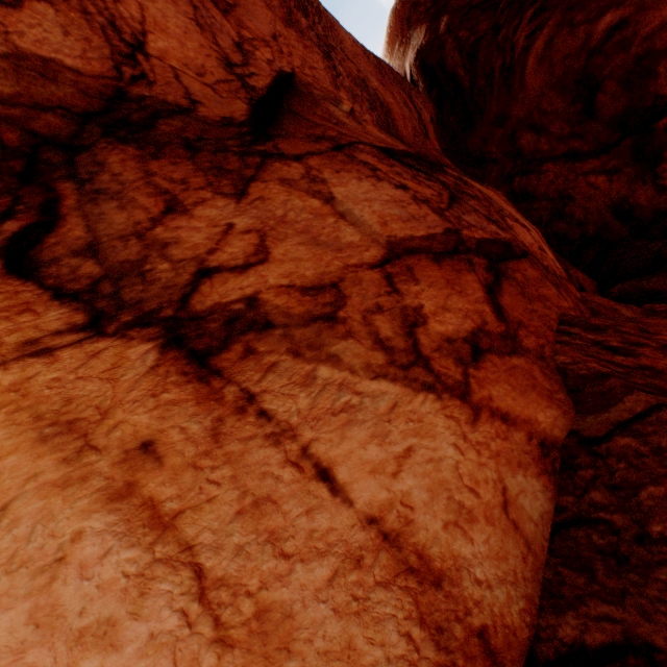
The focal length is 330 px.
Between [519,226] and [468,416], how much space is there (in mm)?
3694

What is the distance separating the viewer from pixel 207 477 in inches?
61.7

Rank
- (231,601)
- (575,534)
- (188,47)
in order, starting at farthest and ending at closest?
(188,47), (575,534), (231,601)

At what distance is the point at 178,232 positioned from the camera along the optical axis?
8.23 ft

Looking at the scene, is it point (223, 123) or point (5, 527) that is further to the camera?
point (223, 123)

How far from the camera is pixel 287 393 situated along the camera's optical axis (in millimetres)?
1832

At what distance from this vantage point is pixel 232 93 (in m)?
4.29

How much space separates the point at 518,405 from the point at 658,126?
9845 millimetres

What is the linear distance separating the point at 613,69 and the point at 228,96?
9132 mm

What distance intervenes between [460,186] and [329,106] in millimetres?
2303

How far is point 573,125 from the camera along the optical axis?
859 centimetres

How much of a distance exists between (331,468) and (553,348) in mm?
2068

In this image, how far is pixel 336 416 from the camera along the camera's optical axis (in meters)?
1.79

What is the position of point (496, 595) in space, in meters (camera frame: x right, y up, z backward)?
(0.77, -1.24, -1.58)

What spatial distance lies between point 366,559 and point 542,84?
1171 centimetres

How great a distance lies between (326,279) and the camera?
2.41 meters

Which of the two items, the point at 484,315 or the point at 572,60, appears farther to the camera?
the point at 572,60

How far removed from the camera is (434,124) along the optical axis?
10.1 meters

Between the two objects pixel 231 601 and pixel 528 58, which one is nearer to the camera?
pixel 231 601

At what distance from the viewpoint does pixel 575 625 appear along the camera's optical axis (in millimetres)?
1515

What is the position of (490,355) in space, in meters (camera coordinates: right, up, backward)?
(1.05, -0.15, -2.23)

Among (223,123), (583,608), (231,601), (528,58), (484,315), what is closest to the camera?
(231,601)

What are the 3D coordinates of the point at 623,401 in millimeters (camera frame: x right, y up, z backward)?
(1754, -413, -2016)
